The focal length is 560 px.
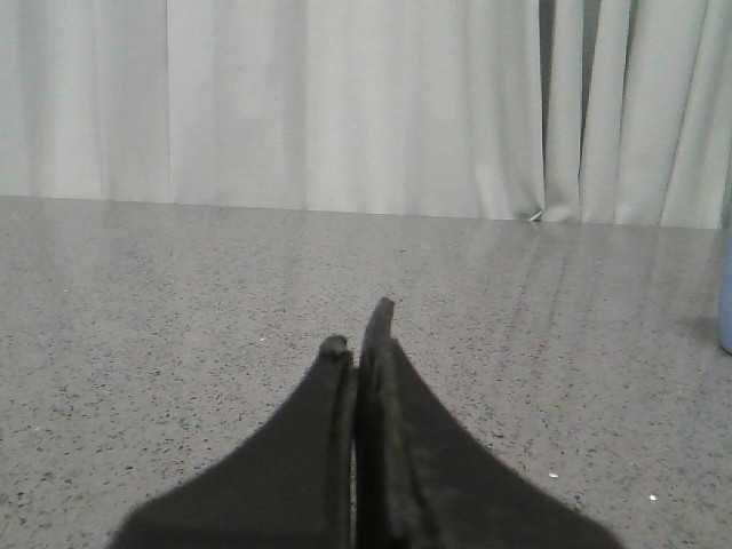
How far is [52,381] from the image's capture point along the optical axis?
32.3 centimetres

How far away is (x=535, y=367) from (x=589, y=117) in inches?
20.61

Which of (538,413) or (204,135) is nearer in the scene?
(538,413)

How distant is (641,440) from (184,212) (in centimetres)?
60.5

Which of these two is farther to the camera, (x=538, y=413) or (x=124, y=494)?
(x=538, y=413)

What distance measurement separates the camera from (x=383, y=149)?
30.52 inches

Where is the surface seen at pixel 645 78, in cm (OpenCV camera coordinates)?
(37.7, -23.1, 76.6)

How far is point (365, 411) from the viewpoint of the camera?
0.343 feet

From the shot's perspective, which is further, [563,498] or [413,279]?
[413,279]

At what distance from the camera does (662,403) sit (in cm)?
34.0

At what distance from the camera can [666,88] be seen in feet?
2.528

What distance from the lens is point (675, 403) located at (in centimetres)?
34.1

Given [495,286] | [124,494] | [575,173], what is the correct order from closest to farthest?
1. [124,494]
2. [495,286]
3. [575,173]

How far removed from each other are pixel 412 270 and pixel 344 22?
35.8cm

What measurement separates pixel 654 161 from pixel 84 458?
2.609 feet

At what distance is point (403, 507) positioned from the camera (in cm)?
6.6

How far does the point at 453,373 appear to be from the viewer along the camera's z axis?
35.9 centimetres

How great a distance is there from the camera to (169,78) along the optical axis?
0.728 meters

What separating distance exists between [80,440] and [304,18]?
0.591 m

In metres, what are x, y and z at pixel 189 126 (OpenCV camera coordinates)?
(-0.236, -0.163, 0.748)

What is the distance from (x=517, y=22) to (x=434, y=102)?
142 mm

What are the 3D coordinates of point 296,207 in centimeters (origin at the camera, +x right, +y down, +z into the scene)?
(-10.0, -5.9, 79.4)

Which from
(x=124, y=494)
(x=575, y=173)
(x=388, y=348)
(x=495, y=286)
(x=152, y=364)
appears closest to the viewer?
(x=388, y=348)
